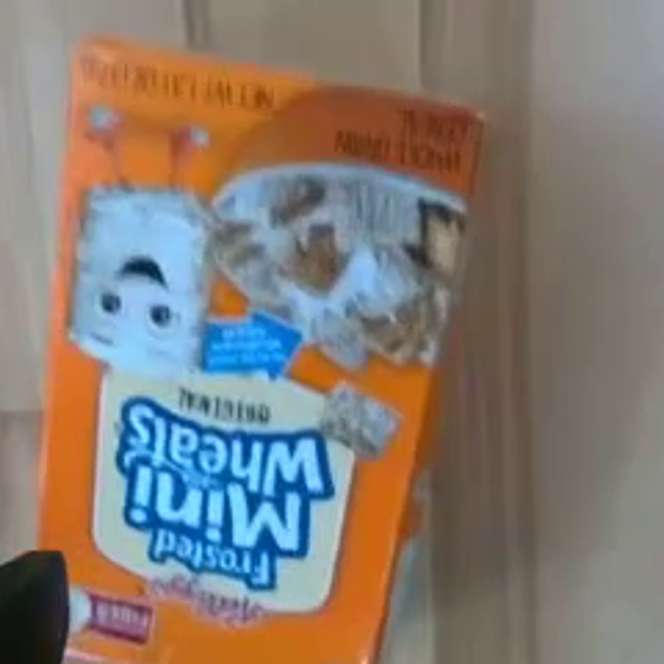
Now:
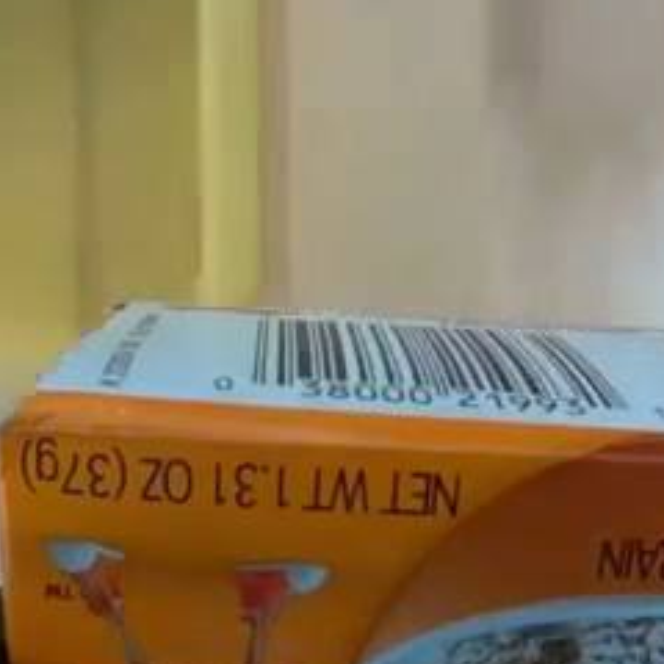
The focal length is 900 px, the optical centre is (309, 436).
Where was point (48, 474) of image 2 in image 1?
moved
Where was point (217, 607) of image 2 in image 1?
moved
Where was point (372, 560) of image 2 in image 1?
moved
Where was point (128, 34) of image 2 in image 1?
out of view
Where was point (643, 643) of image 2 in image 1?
moved
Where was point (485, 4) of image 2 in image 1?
out of view
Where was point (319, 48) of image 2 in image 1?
out of view
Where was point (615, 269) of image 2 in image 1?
out of view
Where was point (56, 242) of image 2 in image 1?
out of view
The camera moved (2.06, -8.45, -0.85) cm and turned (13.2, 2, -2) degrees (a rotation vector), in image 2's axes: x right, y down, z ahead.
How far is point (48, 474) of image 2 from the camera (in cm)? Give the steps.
Match in image 1: it moved, so can't triangulate
Depth by eye ≈ 6.8 cm
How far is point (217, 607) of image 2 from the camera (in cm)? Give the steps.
Match in image 1: it moved, so can't triangulate
Depth by eye ≈ 7.2 cm
